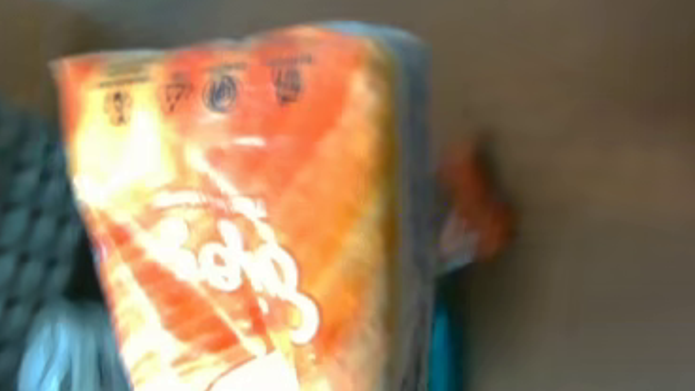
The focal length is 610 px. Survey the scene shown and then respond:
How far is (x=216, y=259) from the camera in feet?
0.292

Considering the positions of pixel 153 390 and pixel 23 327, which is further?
pixel 23 327

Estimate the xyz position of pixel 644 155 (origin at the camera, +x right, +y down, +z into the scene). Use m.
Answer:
(0.118, -0.015, 0.246)

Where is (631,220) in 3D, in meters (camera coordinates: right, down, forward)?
(0.111, 0.010, 0.241)

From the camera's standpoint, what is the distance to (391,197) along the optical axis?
0.253ft

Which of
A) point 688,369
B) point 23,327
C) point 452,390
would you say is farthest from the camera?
point 23,327

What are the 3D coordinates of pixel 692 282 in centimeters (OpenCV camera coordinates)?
(12.4, 3.1, 22.0)

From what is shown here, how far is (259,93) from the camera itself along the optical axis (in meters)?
0.079

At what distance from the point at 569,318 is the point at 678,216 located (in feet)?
0.184

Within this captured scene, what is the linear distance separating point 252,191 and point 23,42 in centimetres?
94.9

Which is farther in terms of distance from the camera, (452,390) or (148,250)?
(452,390)

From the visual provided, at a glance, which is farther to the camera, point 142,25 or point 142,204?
point 142,25

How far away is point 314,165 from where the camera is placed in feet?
0.255

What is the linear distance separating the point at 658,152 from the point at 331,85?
20.7 cm

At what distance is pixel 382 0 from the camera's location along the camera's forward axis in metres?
0.381

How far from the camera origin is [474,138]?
0.996 ft

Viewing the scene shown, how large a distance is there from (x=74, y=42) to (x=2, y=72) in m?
0.202

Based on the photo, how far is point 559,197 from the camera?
26.4 centimetres

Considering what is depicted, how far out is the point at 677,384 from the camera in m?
0.213

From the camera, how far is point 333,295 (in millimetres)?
78

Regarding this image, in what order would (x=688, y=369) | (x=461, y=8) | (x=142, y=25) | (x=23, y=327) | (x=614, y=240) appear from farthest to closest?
(x=142, y=25), (x=23, y=327), (x=461, y=8), (x=614, y=240), (x=688, y=369)

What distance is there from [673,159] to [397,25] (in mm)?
181
